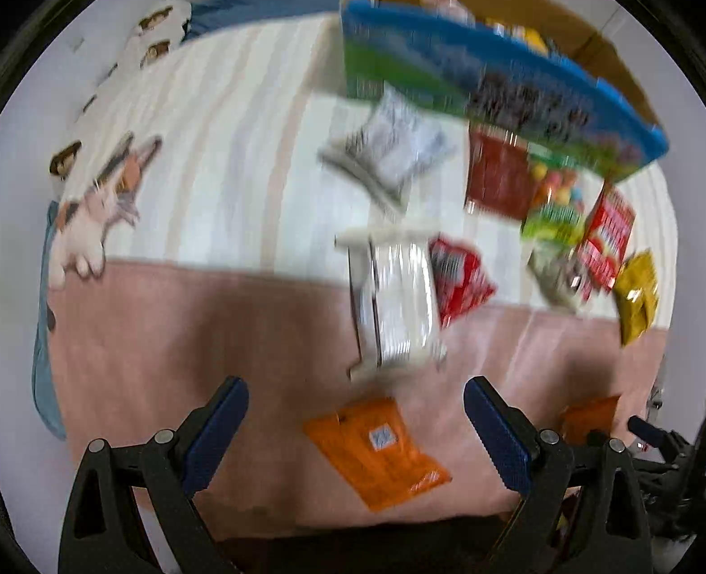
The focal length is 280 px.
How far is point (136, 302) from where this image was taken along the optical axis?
0.206 meters

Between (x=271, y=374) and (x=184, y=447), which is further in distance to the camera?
(x=271, y=374)

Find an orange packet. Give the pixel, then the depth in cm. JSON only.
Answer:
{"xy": [378, 448], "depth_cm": 20.3}

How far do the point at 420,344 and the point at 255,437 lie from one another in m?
0.159

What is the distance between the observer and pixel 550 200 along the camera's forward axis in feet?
0.661

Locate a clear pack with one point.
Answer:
(398,304)

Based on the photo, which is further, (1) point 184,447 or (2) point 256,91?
(2) point 256,91

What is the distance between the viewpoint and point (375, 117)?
20.8 cm

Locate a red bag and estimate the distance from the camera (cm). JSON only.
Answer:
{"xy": [461, 277], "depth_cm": 19.6}

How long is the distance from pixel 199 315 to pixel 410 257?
0.568 ft

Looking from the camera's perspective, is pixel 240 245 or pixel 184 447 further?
pixel 240 245

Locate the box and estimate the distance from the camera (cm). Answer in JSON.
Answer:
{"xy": [488, 79], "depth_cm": 14.9}

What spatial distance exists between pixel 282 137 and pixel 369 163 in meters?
0.079

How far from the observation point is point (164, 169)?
19.7cm

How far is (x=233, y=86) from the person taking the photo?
211 millimetres

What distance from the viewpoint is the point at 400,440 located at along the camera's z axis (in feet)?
0.670

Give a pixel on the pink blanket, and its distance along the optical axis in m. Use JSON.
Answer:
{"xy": [174, 353], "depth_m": 0.204}

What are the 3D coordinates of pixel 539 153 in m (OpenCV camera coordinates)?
(0.183, -0.134, 0.205)

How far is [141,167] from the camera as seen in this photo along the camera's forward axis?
0.625 feet

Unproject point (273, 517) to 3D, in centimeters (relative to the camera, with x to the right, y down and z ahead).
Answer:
(-8.1, 23.1, 20.0)

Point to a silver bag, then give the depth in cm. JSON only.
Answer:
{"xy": [389, 147], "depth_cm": 20.5}

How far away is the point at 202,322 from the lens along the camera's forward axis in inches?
7.97

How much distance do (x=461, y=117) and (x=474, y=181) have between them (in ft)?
0.219
